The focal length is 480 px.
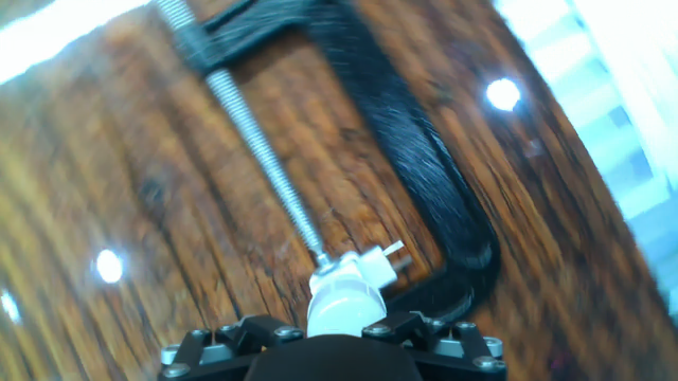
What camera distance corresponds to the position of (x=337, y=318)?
242 mm

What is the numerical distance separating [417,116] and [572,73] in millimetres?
129

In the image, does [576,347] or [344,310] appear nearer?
[344,310]

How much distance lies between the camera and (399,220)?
38.6cm

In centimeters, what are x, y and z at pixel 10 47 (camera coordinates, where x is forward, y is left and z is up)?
(39.2, 27.2, 11.4)

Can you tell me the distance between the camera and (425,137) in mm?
371

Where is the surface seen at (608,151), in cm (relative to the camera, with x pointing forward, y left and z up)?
(38.0, -21.1, 2.7)

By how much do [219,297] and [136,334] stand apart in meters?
0.07

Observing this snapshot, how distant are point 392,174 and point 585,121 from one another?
15.7 cm

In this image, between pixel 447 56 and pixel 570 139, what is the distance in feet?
0.38

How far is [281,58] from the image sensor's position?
38.5 cm

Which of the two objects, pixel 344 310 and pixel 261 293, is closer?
pixel 344 310

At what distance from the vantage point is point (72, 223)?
0.39 meters

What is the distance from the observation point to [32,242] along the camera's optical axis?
394 millimetres

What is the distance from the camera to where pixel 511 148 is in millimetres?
382

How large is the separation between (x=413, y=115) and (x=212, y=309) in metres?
0.22

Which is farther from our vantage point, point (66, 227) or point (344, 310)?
point (66, 227)

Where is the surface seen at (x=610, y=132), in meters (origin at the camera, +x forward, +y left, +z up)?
(0.380, -0.212, 0.042)

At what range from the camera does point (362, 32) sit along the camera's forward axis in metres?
0.37

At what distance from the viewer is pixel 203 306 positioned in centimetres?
39.1

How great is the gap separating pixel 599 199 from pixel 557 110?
78mm
